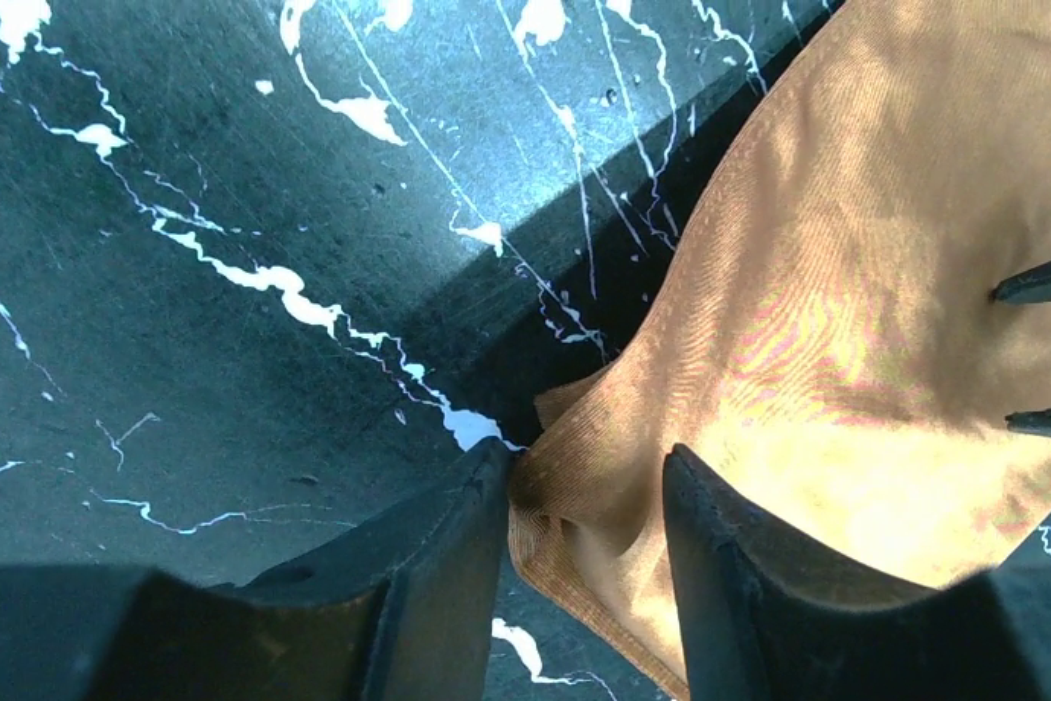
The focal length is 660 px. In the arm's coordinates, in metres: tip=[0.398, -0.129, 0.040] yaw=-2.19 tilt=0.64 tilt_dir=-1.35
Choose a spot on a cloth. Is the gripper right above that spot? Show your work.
Cloth: pixel (826, 358)
Going straight down, the gripper lands at: (568, 435)
Error right in the picture ≈ 0.092 m
Error up in the picture ≈ -0.002 m
Picture right, in the arm's axes = (cos(yaw), sin(yaw)) = (cos(-2.19), sin(-2.19)) = (-0.580, -0.814)
Picture up, in the arm's axes = (-sin(yaw), cos(yaw)) = (0.814, -0.580)
Move = error right * picture right + error up * picture up = 0.092 * (-0.580, -0.814) + (-0.002) * (0.814, -0.580) = (-0.055, -0.074) m
New position = tip + move = (0.398, -0.129) + (-0.055, -0.074) = (0.343, -0.203) m
Length of the move = sqrt((-0.055)^2 + (-0.074)^2) = 0.092 m
Lined up (within 0.02 m)? 0.092 >= 0.02, so no
